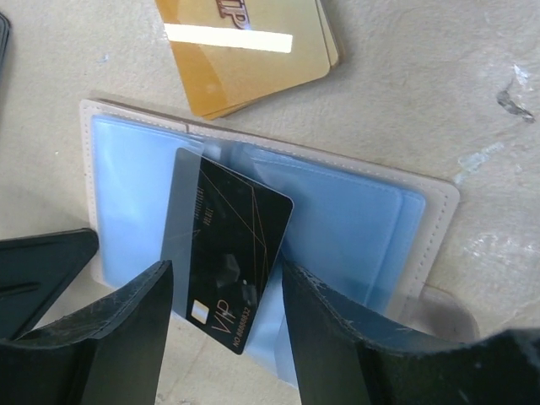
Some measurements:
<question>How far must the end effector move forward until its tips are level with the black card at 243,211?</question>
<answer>Approx. 1.7 cm</answer>
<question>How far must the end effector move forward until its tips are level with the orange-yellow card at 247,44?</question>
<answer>Approx. 4.3 cm</answer>
